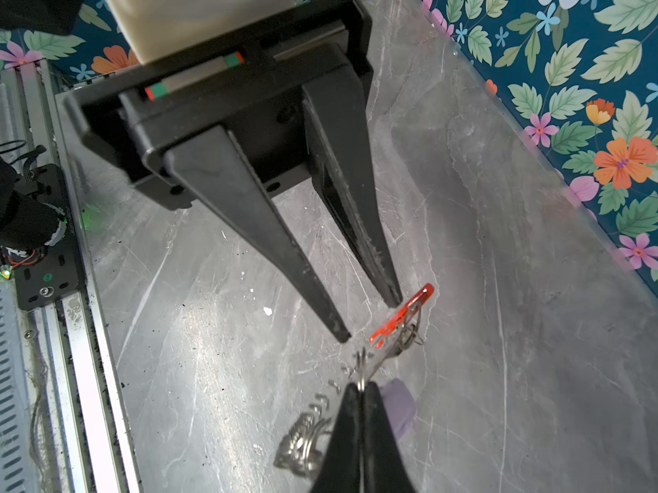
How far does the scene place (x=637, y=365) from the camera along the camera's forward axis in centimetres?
34.7

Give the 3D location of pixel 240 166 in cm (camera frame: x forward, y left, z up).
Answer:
(8.7, 2.6, 2.3)

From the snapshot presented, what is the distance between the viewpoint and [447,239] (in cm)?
41.4

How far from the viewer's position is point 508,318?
0.375 metres

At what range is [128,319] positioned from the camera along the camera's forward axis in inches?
15.68

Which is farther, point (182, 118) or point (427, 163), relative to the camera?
point (427, 163)

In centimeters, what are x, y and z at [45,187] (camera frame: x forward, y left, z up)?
(44.9, 40.6, 8.2)

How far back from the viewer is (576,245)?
1.318 feet

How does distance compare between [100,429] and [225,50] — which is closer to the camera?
[225,50]

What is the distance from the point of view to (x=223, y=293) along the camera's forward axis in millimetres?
404

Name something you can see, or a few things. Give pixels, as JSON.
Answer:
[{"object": "lilac-tagged key", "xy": [395, 407]}]

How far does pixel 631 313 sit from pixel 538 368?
6.99 inches

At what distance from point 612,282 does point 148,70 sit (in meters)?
0.582

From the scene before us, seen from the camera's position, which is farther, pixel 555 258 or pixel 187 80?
pixel 555 258

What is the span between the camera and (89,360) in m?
0.386

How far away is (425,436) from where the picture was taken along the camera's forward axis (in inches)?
13.35

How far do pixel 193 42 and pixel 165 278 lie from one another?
1.257ft

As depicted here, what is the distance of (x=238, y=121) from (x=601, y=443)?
0.523 m
